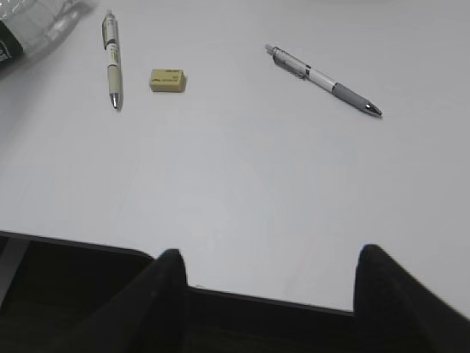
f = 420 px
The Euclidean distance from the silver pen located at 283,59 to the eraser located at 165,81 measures 12.3 centimetres.
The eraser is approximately 2.3 centimetres in width.
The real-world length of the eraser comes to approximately 3.5 centimetres.
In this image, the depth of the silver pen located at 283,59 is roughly 43.8 centimetres.
